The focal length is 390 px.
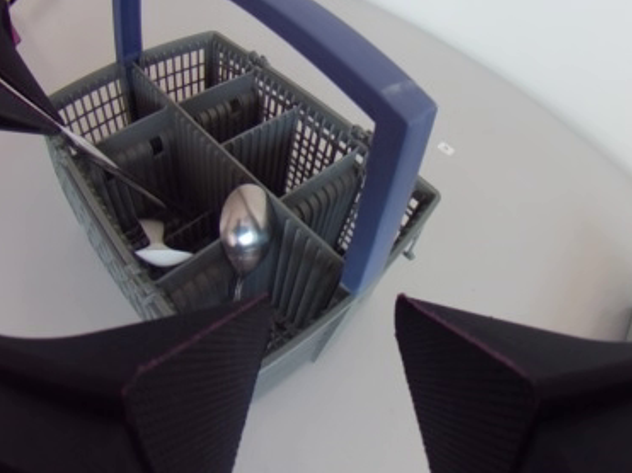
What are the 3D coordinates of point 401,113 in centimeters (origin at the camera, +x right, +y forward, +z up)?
(2.2, 9.6, 3.2)

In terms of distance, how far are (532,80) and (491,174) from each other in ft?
0.899

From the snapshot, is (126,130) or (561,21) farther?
(561,21)

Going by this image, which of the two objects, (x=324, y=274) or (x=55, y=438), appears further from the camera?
(x=324, y=274)

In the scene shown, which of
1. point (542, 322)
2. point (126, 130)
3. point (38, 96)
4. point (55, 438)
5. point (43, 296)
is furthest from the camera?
point (542, 322)

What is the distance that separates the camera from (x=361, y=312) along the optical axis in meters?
0.291

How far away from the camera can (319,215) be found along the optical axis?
220 millimetres

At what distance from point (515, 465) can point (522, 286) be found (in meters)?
0.317

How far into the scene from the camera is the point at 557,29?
0.451m

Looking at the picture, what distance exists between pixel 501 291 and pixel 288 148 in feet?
0.741

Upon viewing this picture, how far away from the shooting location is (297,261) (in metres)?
0.197

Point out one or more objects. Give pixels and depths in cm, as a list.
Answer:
- metal spoon (244, 227): 17.7 cm
- thin utensil (80, 147): 18.9 cm

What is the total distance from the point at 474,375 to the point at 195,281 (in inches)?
5.58

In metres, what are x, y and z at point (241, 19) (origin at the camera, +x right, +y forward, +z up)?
(-0.119, 0.518, 0.329)

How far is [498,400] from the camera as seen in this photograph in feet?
0.201

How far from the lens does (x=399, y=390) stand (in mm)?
259

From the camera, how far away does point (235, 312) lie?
9.5cm

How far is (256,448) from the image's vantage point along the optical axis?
222mm
